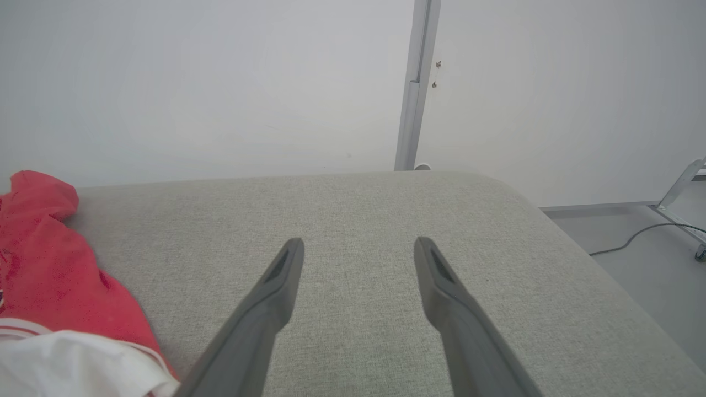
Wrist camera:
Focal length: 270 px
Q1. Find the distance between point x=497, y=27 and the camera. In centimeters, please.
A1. 50.2

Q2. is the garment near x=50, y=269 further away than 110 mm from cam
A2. Yes

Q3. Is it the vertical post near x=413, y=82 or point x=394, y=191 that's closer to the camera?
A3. point x=394, y=191

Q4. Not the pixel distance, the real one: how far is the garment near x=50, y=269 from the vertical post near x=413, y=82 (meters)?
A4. 0.569

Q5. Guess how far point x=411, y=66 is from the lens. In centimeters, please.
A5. 51.4

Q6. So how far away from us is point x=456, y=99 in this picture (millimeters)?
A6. 571

